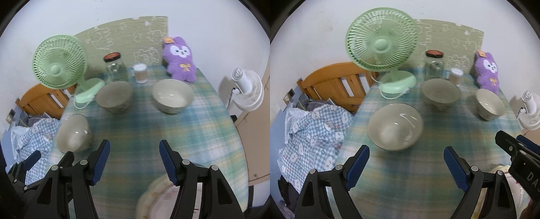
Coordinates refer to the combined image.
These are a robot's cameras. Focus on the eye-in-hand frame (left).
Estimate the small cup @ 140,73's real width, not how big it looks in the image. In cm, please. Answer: 5
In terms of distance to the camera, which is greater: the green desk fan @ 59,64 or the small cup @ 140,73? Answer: small cup
